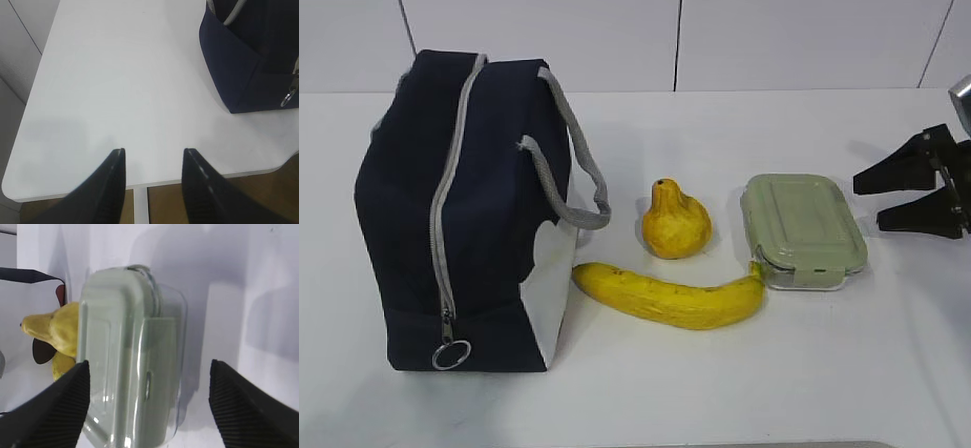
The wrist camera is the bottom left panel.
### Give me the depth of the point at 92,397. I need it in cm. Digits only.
18.5

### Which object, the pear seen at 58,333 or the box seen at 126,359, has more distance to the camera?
pear

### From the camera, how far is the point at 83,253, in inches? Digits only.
13.5

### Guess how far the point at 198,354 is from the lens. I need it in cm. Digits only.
17.5

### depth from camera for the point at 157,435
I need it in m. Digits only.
0.151

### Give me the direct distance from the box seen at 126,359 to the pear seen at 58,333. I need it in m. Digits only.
0.146

